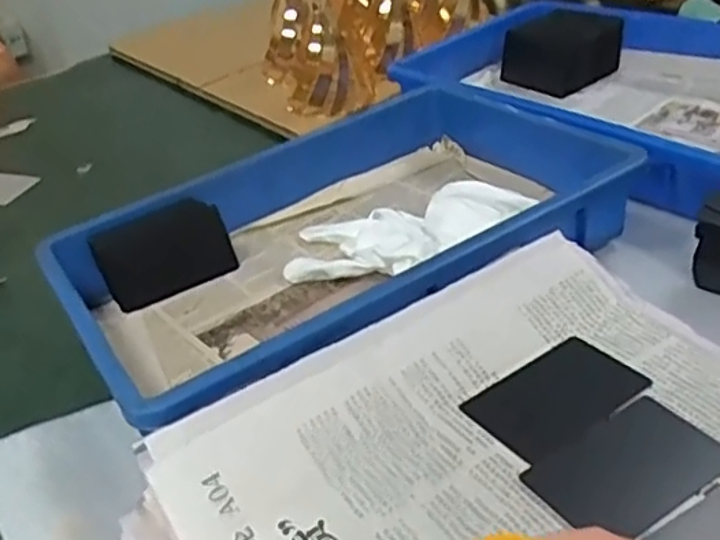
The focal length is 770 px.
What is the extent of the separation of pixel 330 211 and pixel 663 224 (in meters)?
0.26

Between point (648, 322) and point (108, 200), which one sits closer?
point (648, 322)

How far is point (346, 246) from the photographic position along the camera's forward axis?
57.9 cm

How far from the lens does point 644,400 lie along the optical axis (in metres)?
0.38

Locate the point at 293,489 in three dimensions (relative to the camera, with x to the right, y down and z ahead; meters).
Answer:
(-0.031, 0.103, 0.360)

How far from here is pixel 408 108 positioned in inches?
26.52

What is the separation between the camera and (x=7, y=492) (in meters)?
0.41

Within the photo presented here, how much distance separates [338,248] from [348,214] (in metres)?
0.05

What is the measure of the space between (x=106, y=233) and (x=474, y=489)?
13.57 inches

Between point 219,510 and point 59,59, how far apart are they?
162.9cm

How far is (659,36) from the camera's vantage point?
2.437 ft

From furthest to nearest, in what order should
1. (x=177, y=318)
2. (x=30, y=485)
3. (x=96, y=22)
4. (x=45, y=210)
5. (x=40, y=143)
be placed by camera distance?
(x=96, y=22)
(x=40, y=143)
(x=45, y=210)
(x=177, y=318)
(x=30, y=485)

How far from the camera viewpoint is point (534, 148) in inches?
23.27

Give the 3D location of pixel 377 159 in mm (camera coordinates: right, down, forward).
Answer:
(15, -98, 686)

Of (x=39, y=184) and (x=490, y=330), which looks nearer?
(x=490, y=330)

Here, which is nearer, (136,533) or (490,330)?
(136,533)

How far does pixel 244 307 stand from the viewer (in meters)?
0.55

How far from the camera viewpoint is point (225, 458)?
36.5 cm

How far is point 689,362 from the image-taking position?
15.61 inches

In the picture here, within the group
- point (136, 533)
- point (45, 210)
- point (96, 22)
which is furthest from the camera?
point (96, 22)

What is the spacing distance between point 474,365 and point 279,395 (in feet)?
0.34

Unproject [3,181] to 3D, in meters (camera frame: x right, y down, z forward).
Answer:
(-0.355, -0.088, 0.766)

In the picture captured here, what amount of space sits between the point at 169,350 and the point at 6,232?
27.9 cm
